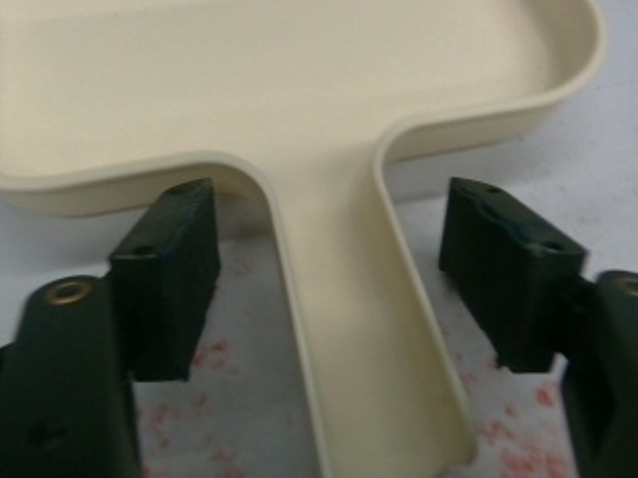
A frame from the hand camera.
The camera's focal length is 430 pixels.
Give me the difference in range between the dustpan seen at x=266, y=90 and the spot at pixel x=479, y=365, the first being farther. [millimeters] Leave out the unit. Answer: 28
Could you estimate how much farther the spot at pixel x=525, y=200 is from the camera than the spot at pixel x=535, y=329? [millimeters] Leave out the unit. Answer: 43
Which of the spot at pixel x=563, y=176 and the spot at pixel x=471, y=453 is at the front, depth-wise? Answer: spot at pixel x=471, y=453
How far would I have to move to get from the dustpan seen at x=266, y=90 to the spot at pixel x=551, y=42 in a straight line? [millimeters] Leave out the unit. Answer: 90
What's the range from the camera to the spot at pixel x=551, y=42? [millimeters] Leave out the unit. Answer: 136
